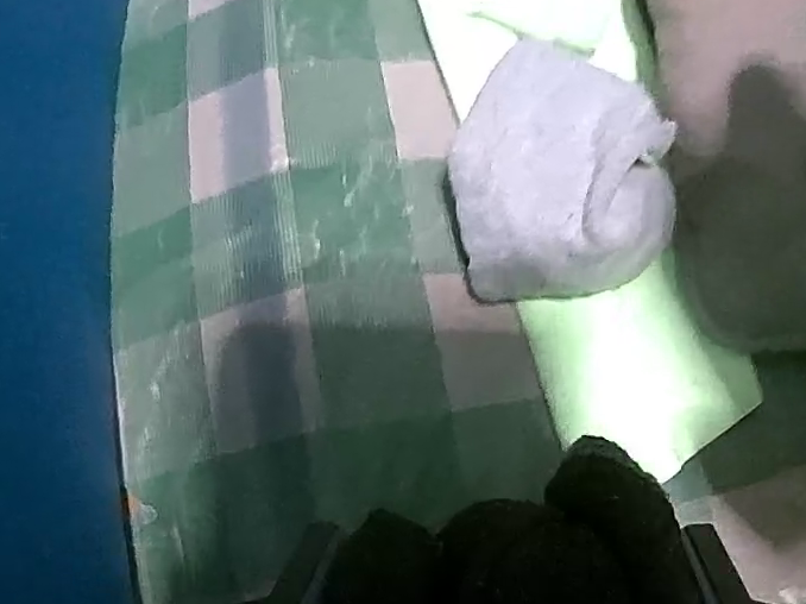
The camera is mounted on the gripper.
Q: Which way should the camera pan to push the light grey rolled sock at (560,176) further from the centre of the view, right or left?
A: Left
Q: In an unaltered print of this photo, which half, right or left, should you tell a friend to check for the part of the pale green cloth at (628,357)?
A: Right
